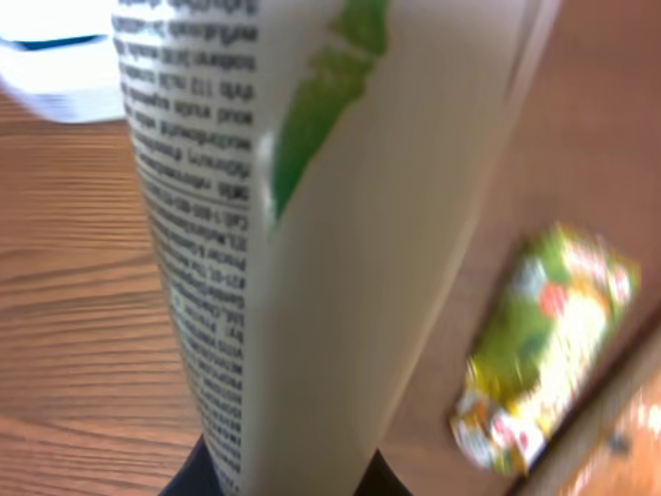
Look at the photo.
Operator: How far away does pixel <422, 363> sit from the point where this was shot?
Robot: Close to 29.6 centimetres.
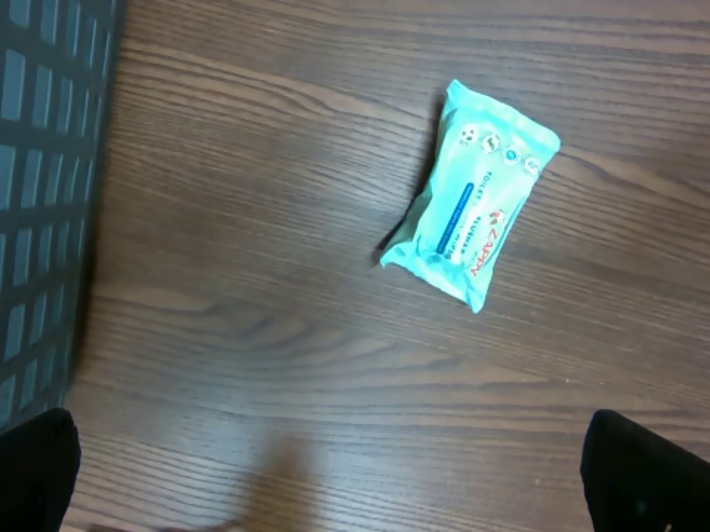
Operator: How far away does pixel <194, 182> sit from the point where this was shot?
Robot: Close to 32.7 centimetres.
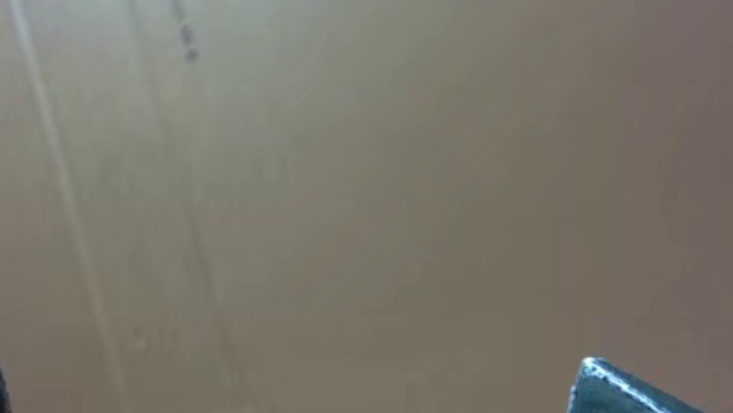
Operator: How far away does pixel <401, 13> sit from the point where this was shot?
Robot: Close to 61.6 centimetres.
